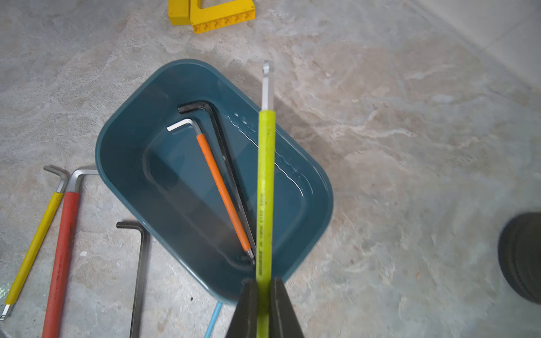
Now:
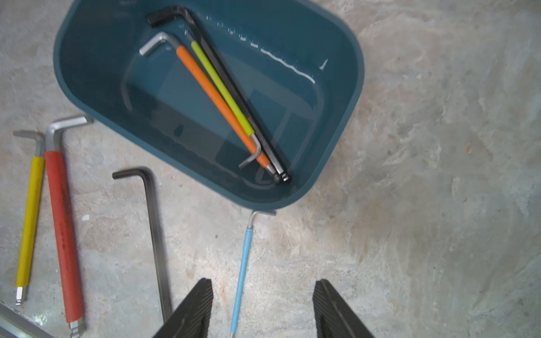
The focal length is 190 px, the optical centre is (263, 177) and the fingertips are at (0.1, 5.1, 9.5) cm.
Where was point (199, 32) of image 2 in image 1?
[218, 128]
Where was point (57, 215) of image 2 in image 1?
[60, 247]
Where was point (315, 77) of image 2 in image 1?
[301, 186]
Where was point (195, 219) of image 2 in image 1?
[176, 279]
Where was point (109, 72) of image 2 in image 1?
[138, 139]
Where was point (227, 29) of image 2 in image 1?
[240, 130]
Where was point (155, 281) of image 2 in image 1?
[129, 327]
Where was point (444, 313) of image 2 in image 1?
out of view
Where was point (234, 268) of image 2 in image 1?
[200, 332]
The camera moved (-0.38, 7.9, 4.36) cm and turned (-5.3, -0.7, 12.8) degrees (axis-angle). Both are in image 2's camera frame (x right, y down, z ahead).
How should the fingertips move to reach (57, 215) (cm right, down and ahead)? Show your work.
Match in image 1: (60, 247)
Lens distortion: small
Without the rotation = (60, 247) rotated by (5.3, 0.7, -12.8) degrees = (90, 267)
Shift in y = 267 - 215 = 52 px
Pixels from centre = 267 - 177 = 90 px
Depth = (focal length · move down - pixels from centre · move ahead) / shift = (190 · 7.9 - 90 · 4.36) / 52 = (1501 - 392.4) / 52 = 1108.6 / 52 = 21.3 cm
Right of the camera ≈ -23.1 cm
Down from the camera ≈ 3.8 cm
From the fingertips = (right, down, depth) - fingertips = (-23.1, 3.8, 21.3) - (0.1, 5.1, 9.5) = (-23.2, -1.3, 11.8) cm
Would closing now pinch that exact spot? no
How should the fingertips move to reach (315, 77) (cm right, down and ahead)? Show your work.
Match in image 1: (301, 186)
Lens distortion: small, but non-square pixels can throw off triangulation
Depth by eye ≈ 21.2 cm
Right of the camera ≈ 5.9 cm
Down from the camera ≈ -10.5 cm
From the fingertips = (right, down, depth) - fingertips = (5.9, -10.5, 21.2) - (0.1, 5.1, 9.5) = (5.8, -15.6, 11.7) cm
Would closing now pinch that exact spot? no
